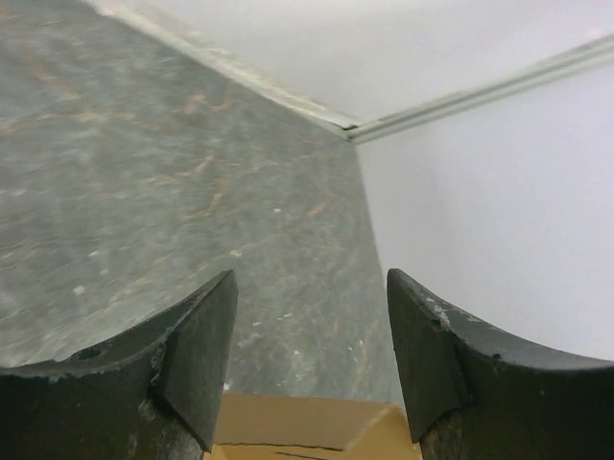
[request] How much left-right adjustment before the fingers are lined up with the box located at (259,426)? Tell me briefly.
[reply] That's 2.6 centimeters left.
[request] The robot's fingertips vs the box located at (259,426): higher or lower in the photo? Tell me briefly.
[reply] In the photo, the robot's fingertips appear higher than the box located at (259,426).
